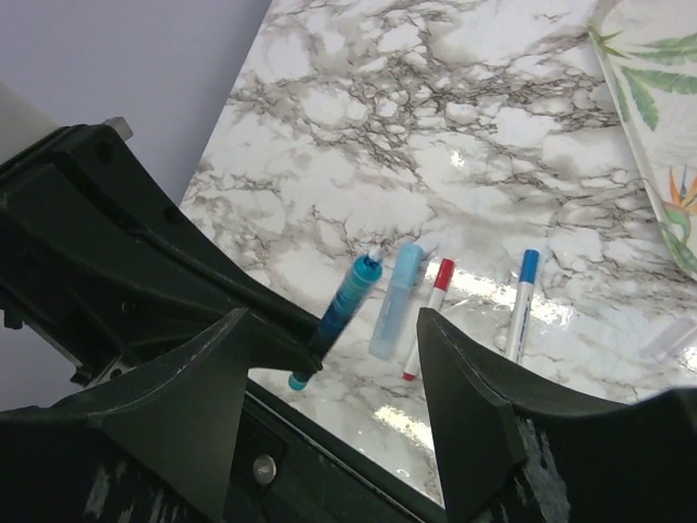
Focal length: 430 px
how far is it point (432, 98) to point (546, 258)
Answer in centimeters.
22.3 cm or so.
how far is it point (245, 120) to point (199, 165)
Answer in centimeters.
10.1 cm or so.
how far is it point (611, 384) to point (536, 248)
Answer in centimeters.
12.6 cm or so.
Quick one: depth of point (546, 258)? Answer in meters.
It's about 0.381 m away.
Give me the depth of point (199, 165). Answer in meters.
It's roughly 0.654 m from the lens.
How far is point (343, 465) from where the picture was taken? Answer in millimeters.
I'd estimate 425 mm.
